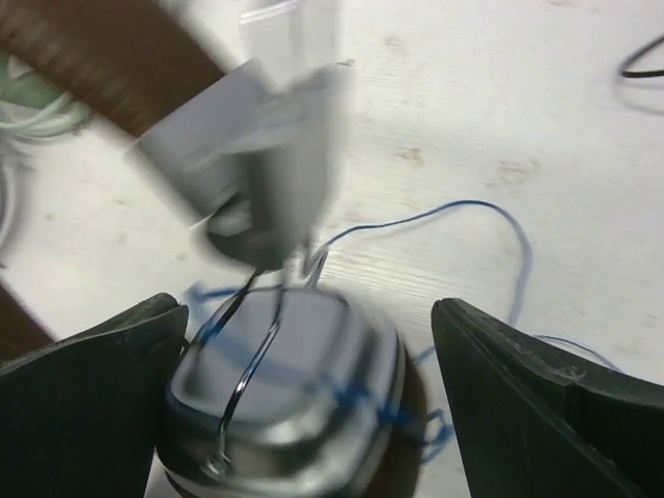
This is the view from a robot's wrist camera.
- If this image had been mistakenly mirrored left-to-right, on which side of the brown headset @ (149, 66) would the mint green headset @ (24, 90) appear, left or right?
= right
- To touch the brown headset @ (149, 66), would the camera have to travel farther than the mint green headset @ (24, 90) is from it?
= no
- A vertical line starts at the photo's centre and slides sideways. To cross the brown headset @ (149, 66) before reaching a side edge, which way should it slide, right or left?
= left
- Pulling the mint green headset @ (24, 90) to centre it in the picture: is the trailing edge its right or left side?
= left
